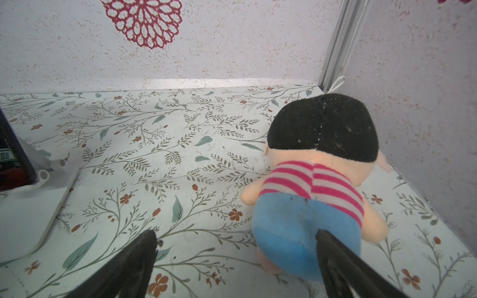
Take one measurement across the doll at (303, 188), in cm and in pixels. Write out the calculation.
True size ≈ 11.9 cm
Opposite edges: (241, 196), (361, 182)
Size in the image = sqrt((361 - 241)^2 + (196 - 182)^2) = 121 px
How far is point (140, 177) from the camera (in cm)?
23.0
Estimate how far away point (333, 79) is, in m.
0.446
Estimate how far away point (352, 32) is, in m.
0.374
